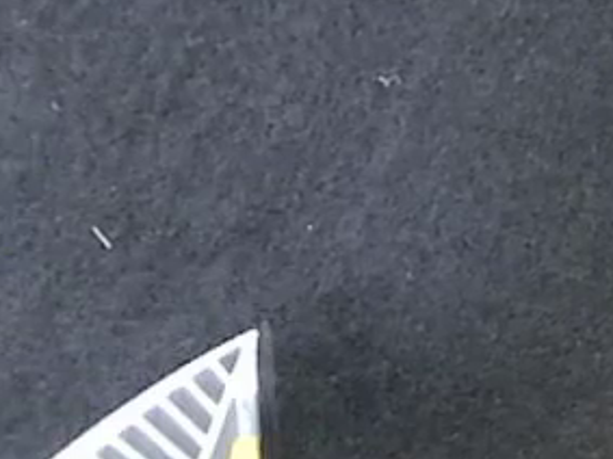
Question: What distance separates the spot at pixel x=557, y=280 from the camera? No need to be exact. Write numbers in words.
Answer: Fifteen centimetres.

Question: What's farther from the viewpoint: the spot at pixel x=215, y=362 or the spot at pixel x=384, y=317?
Answer: The spot at pixel x=384, y=317.

Question: Measure the spot at pixel x=557, y=280 to the spot at pixel x=191, y=9, straight line. No need to be exact. Write numbers in words.
Answer: Seven centimetres.

Question: Find the distance between the spot at pixel x=191, y=9 and the camera. No need to be exact. Write numbers in words.
Answer: Fourteen centimetres.

Question: distance from camera to the spot at pixel x=185, y=137? No need to be exact. Write numbers in words.
Answer: Fourteen centimetres.

Question: Let me know whether the spot at pixel x=555, y=332 is farther from the camera than 30 centimetres. Write 1 for yes and 0 for no.
Answer: 0

Question: Tell me the distance from the viewpoint to the spot at pixel x=133, y=40. No need to be exact. Write numbers in words.
Answer: Fourteen centimetres.

